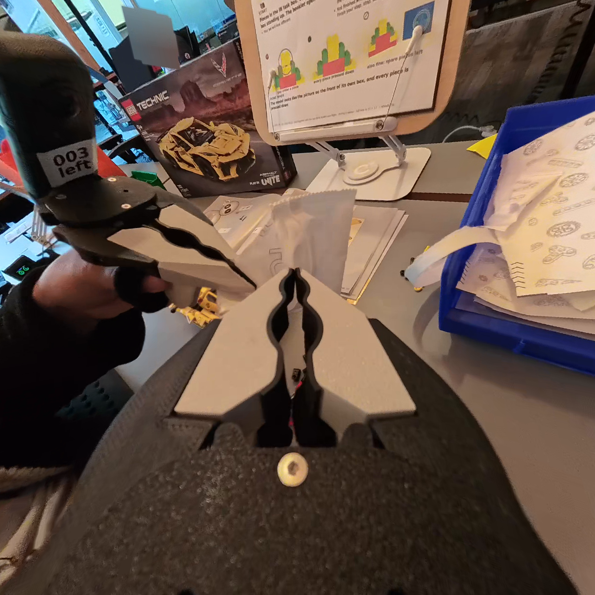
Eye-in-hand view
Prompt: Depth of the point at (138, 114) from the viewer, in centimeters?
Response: 61.2

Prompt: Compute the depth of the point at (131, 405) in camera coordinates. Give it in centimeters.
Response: 6.6

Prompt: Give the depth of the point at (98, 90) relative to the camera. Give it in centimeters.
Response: 336.8

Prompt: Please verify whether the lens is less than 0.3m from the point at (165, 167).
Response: no

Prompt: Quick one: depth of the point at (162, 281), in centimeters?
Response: 18.1

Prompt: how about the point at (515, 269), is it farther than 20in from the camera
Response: no

